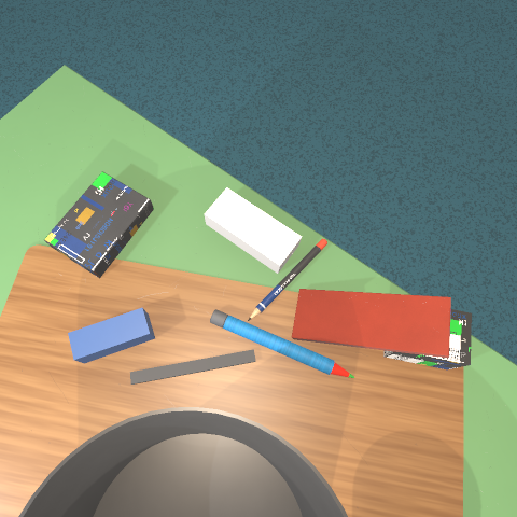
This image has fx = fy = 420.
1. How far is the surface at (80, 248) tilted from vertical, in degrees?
90 deg
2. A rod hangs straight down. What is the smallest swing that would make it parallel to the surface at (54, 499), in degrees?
9 deg
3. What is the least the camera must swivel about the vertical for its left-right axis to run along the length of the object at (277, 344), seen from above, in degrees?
23 deg
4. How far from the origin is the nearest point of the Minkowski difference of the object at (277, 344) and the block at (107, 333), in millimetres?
55 mm
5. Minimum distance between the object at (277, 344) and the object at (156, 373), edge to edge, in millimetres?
6 mm
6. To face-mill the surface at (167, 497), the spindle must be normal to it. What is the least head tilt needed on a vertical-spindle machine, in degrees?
0 deg
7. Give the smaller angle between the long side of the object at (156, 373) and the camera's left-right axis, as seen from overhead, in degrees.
11 deg
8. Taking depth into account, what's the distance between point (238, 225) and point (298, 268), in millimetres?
75 mm
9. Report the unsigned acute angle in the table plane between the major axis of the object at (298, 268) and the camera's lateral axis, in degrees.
47 deg
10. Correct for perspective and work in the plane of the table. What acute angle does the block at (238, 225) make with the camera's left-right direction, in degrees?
36 deg
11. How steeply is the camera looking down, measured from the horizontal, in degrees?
70 deg
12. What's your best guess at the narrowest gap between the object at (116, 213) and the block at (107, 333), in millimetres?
52 mm
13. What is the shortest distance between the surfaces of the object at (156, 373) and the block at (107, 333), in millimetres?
23 mm
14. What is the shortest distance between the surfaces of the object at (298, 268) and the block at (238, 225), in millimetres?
8 mm
